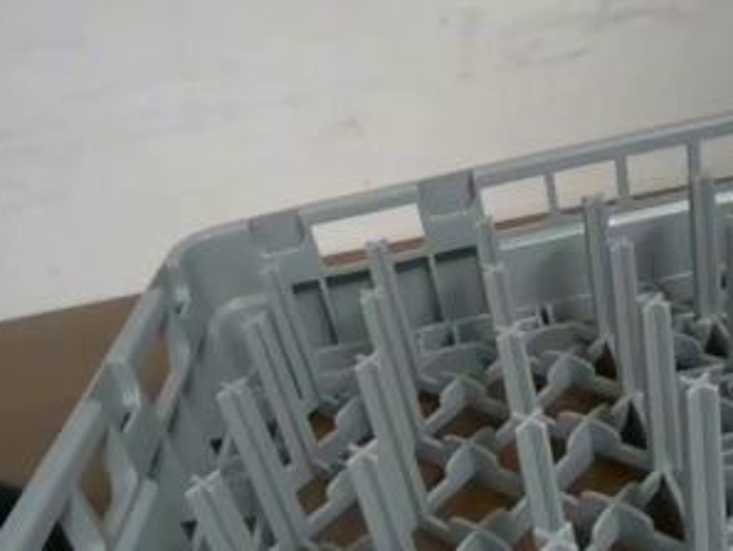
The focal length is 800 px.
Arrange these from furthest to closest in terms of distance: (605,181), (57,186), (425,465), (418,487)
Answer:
(57,186) > (605,181) > (425,465) > (418,487)

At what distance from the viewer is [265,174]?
61.9 cm

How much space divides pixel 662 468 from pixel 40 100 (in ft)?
1.667

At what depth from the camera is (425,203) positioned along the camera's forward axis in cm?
44.0

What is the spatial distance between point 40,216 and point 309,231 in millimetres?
301

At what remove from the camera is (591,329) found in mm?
420

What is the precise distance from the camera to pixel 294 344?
0.445 m

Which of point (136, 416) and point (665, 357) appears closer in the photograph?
point (665, 357)

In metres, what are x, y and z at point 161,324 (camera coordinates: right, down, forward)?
(-0.096, 0.024, 0.393)

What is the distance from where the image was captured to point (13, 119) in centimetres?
62.2

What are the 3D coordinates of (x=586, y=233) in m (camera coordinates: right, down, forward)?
(0.112, -0.021, 0.400)

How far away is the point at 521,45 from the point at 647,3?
0.293ft

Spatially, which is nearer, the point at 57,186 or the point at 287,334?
the point at 287,334

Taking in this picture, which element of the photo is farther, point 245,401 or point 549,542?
point 245,401

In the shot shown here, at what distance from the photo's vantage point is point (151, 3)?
57.5cm

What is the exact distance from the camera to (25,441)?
0.507m

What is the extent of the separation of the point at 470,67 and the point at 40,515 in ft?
1.378

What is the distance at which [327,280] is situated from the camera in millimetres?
461

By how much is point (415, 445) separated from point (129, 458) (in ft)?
0.420

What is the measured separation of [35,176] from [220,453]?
32.6 centimetres

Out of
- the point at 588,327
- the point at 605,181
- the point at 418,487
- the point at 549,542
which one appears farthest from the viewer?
the point at 605,181

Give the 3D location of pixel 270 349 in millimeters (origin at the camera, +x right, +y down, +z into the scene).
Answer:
(-46, 37, 399)

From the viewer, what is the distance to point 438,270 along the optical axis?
0.454 meters
